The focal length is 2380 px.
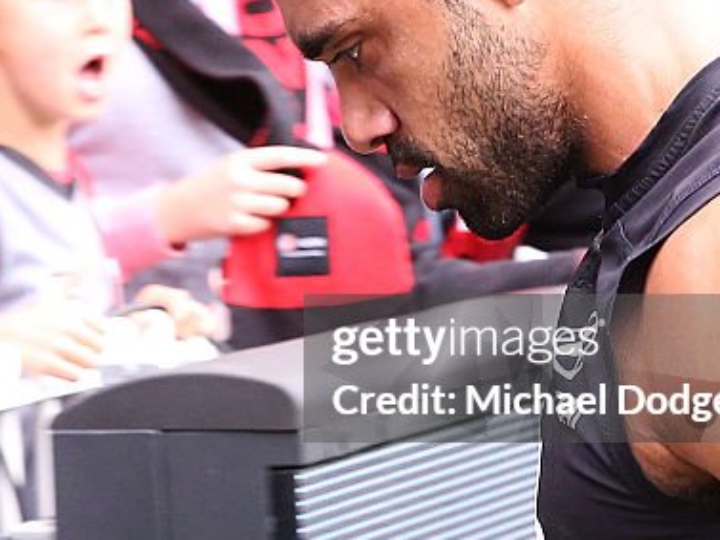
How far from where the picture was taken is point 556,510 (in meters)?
1.84

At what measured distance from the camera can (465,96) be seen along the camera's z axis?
71.6 inches

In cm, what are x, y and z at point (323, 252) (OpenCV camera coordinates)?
(-5, -2, 343)

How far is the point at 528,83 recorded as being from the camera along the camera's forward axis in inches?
70.9

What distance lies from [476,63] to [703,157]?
0.21 meters

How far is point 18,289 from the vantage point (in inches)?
146

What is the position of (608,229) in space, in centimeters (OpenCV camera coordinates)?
(18, -3, 181)

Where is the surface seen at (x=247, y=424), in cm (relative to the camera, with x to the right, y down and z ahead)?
(-11, 15, 229)

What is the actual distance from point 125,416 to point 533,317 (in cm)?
56

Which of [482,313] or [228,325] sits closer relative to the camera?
[482,313]

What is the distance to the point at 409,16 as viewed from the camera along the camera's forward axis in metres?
1.81

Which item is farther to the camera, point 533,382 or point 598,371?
point 533,382

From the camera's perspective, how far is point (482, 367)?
8.60ft

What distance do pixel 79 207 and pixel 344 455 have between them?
1592 millimetres

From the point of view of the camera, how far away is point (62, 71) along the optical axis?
150 inches

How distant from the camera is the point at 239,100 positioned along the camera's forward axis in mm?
4171

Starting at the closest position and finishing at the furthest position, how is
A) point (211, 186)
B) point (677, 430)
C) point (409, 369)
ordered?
point (677, 430), point (409, 369), point (211, 186)

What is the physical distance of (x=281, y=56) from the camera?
4272 millimetres

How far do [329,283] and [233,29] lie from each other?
99 cm

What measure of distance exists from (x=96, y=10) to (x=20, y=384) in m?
1.24

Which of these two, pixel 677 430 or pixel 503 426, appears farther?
pixel 503 426

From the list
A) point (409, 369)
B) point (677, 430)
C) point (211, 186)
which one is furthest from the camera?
point (211, 186)

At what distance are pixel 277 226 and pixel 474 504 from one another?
94 cm
